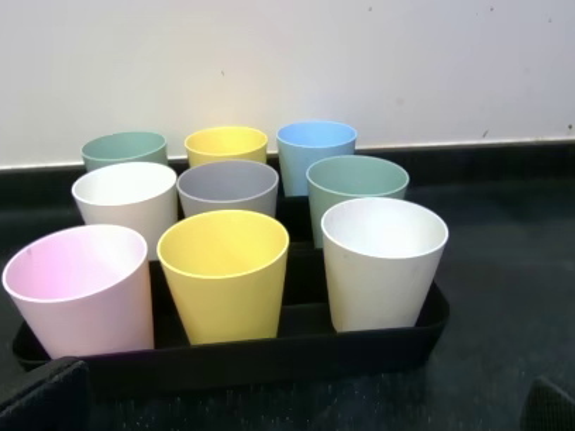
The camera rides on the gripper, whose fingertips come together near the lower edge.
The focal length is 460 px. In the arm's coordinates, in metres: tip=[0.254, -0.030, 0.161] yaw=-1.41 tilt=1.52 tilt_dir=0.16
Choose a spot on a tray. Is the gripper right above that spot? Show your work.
Tray: pixel (407, 338)
Where the gripper would land: below the picture
Error right in the picture ≈ 0.063 m
Error up in the picture ≈ 0.147 m
Picture right, in the arm's axes = (cos(yaw), sin(yaw)) = (cos(-1.41), sin(-1.41)) = (0.160, -0.987)
Picture up, in the arm's axes = (-sin(yaw), cos(yaw)) = (0.987, 0.160)
Move = error right · picture right + error up · picture up = 0.063 · (0.160, -0.987) + 0.147 · (0.987, 0.160) = (0.155, -0.039) m
Target = tip + move = (0.254, -0.030) + (0.155, -0.039) = (0.409, -0.069) m
Distance to move = √(0.155² + (-0.039)²) = 0.160 m
Lined up (within 0.02 m)? 0.160 ≥ 0.02, so no
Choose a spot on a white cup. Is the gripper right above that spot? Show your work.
White cup: pixel (385, 261)
Where the gripper would land: below the picture
Error right in the picture ≈ 0.045 m
Error up in the picture ≈ 0.147 m
Picture right, in the arm's axes = (cos(yaw), sin(yaw)) = (cos(-1.41), sin(-1.41)) = (0.160, -0.987)
Picture up, in the arm's axes = (-sin(yaw), cos(yaw)) = (0.987, 0.160)
Move = error right · picture right + error up · picture up = 0.045 · (0.160, -0.987) + 0.147 · (0.987, 0.160) = (0.152, -0.021) m
Target = tip + move = (0.254, -0.030) + (0.152, -0.021) = (0.406, -0.051) m
Distance to move = √(0.152² + (-0.021)²) = 0.153 m
Lined up (within 0.02 m)? 0.153 ≥ 0.02, so no
